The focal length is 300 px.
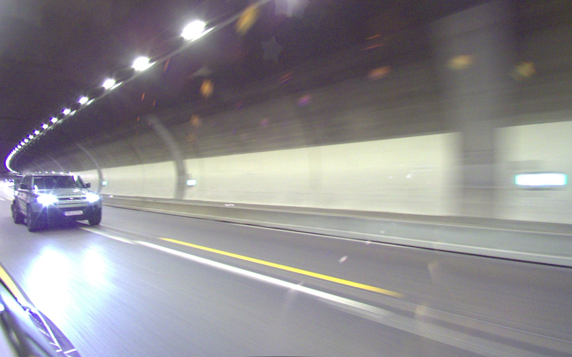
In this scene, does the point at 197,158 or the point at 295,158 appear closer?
the point at 295,158

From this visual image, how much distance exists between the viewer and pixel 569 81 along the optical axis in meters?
8.38

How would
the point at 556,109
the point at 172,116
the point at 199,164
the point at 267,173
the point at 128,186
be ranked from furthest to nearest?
the point at 128,186
the point at 199,164
the point at 172,116
the point at 267,173
the point at 556,109

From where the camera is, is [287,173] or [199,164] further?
[199,164]

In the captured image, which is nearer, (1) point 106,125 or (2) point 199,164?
(2) point 199,164

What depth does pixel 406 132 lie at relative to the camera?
11634 millimetres

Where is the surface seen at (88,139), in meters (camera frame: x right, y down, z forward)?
(-20.89, -3.98, 32.19)

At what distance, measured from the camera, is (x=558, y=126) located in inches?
349

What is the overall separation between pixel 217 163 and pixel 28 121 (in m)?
26.9

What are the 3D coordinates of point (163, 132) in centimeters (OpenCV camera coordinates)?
(-896, -329, 2248)

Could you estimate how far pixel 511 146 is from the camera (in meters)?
9.65

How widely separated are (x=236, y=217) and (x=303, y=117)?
20.6 feet

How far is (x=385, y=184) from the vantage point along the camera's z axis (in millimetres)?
12427

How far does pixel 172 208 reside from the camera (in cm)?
1339

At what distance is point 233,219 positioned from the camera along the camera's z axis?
10691mm

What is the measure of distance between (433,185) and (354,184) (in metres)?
3.26

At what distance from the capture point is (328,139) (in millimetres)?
14029

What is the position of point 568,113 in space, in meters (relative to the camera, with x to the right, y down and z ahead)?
(8.35, -1.81, 8.66)

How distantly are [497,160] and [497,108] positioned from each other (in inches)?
65.2

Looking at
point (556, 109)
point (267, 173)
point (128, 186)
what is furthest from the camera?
point (128, 186)

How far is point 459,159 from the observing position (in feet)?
35.0

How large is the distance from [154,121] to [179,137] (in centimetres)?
217

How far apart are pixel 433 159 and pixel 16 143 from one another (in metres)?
62.8
